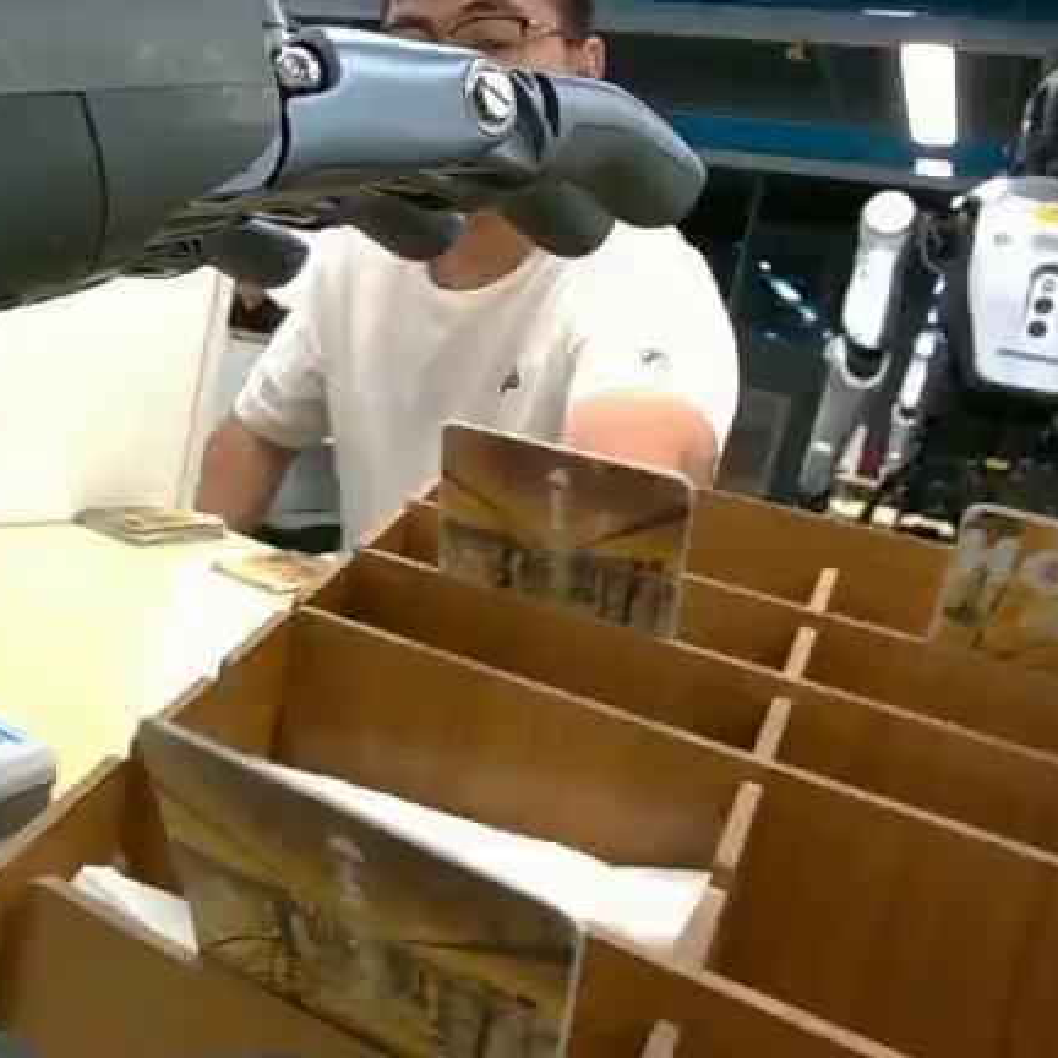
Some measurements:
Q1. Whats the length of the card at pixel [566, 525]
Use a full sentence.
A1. The actual length of the card at pixel [566, 525] is close to 51 millimetres.

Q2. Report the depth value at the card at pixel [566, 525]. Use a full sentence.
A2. In this image, the depth of the card at pixel [566, 525] is roughly 217 millimetres.

